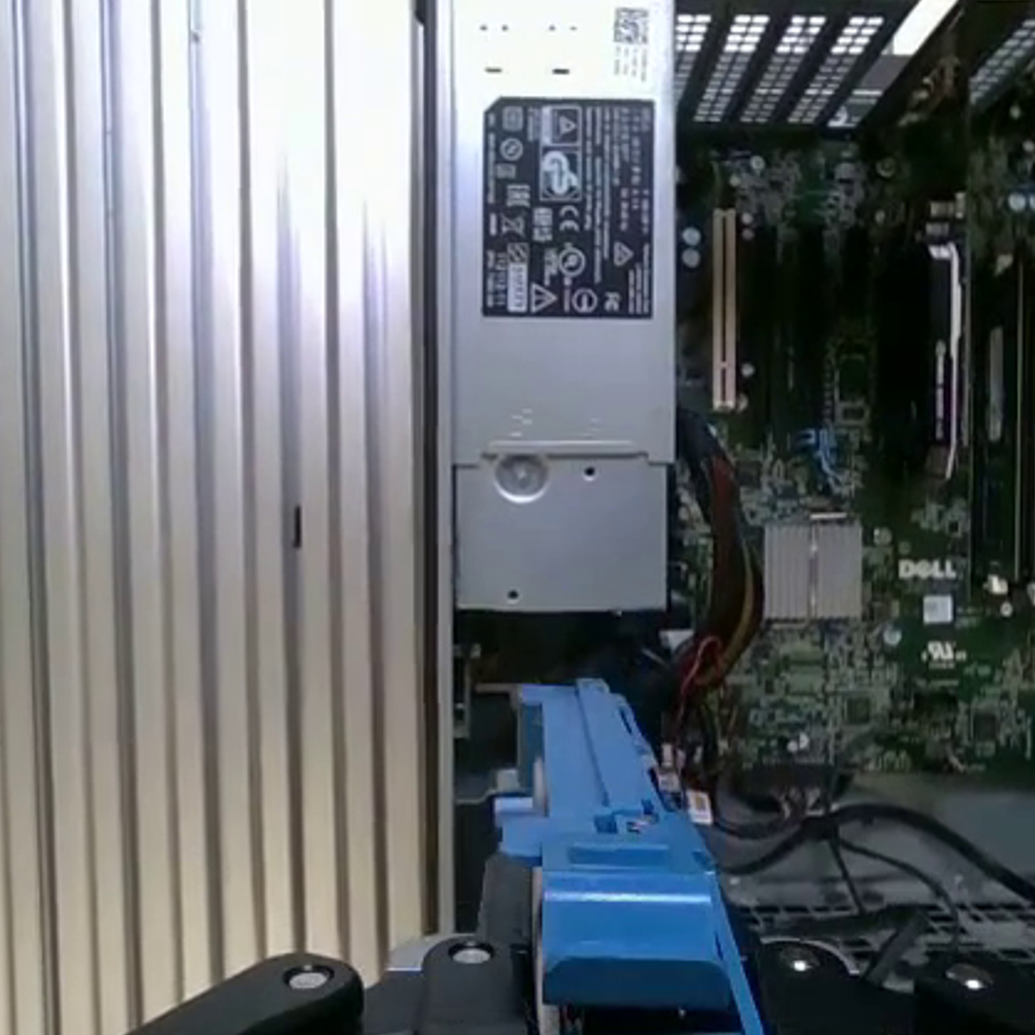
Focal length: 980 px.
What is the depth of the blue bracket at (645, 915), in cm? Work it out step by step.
Actual size ≈ 2.2 cm
Endpoints: (539, 937), (721, 901)
Size in the image = √((721 - 539)² + (937 - 901)²) = 186 px
Depth = focal length × actual size / size in the image = 980 × 2.2 / 186 = 11.6 cm
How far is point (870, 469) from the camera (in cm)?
44.4
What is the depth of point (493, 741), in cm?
31.8
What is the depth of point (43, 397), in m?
0.463
